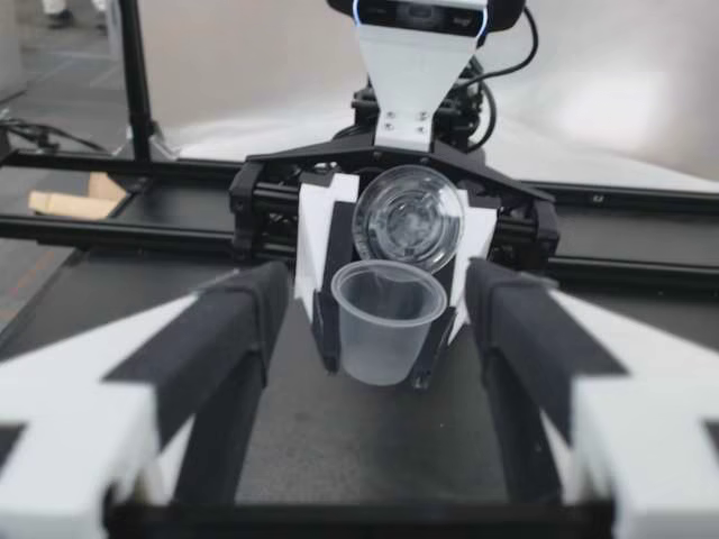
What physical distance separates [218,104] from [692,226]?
0.560m

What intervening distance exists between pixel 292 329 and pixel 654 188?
51.0cm

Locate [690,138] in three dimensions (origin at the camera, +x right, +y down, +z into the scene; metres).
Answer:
(0.394, -0.167, 0.842)

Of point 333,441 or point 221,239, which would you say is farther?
point 221,239

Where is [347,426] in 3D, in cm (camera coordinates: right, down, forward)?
(-0.6, 10.1, 49.5)

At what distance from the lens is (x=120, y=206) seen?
0.786 m

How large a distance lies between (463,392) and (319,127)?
1.432 ft

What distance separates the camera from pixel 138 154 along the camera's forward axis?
830 millimetres

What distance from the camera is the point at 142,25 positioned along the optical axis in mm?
775

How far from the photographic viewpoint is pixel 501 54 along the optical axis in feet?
2.668

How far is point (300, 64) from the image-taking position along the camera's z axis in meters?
0.816

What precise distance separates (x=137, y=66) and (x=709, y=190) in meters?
0.677

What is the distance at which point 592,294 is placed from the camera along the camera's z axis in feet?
2.186

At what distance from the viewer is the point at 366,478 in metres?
0.454

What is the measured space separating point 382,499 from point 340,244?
0.196 metres

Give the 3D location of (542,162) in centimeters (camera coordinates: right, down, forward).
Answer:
(22.3, -14.1, 85.8)

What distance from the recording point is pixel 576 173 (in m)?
0.855

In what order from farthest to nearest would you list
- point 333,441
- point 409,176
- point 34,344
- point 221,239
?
point 221,239 > point 34,344 > point 333,441 > point 409,176

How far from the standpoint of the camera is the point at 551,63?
32.35 inches

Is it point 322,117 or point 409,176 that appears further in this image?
point 322,117

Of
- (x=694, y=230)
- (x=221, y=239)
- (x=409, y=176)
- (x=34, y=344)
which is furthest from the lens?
(x=694, y=230)

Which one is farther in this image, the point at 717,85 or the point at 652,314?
the point at 717,85

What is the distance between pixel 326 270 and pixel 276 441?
20.6 centimetres
